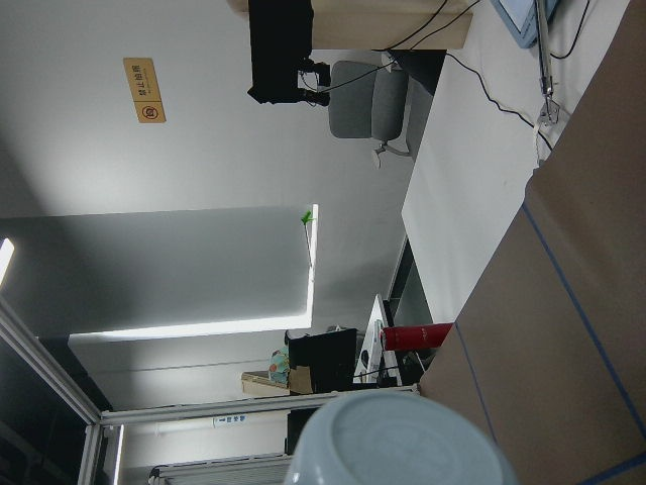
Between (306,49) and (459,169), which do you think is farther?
(459,169)

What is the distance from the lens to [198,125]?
279.0 centimetres

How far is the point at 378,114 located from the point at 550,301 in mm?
2029

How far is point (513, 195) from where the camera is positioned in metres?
1.01

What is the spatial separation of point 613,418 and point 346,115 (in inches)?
87.77

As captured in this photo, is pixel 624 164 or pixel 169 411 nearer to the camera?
pixel 624 164

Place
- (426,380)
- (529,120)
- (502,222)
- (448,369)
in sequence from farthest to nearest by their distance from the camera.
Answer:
(426,380) > (448,369) > (502,222) > (529,120)

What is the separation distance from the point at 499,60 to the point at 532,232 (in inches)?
18.70

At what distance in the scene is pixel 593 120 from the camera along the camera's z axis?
606mm

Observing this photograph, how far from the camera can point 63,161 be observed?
2.86 metres

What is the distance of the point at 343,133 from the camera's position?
2.67 m

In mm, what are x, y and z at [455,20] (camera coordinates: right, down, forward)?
(324, -542, 1148)

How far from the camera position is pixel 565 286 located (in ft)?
2.24

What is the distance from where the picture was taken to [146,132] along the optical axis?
2.78 m

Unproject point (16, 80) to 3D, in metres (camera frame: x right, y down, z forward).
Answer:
(-1.622, -0.847, 2.450)

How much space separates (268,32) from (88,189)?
2.38m

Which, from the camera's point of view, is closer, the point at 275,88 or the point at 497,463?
the point at 497,463

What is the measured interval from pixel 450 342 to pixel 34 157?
275.4 centimetres

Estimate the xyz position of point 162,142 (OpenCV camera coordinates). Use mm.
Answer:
(-990, -598, 2848)

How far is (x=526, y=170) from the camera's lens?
950 mm

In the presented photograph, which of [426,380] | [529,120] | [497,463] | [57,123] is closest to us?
[497,463]

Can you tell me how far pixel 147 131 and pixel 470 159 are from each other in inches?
85.54

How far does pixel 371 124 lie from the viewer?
8.694 feet
